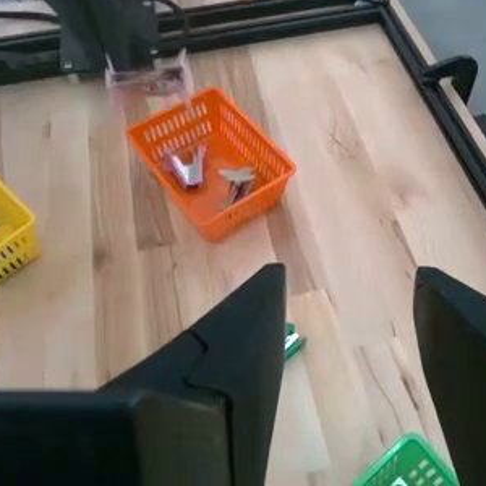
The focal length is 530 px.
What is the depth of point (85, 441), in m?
0.04
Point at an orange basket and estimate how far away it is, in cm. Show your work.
Pixel: (209, 123)
Opposite edges: (169, 192), (255, 125)
Size in the image = √((255 - 169)² + (192 - 125)²) = 109 px
Actual size ≈ 11.7 cm
Distance = focal length · actual size / size in the image = 530 · 11.7 / 109 = 56.9 cm
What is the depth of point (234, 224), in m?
0.52
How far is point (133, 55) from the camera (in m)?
0.30
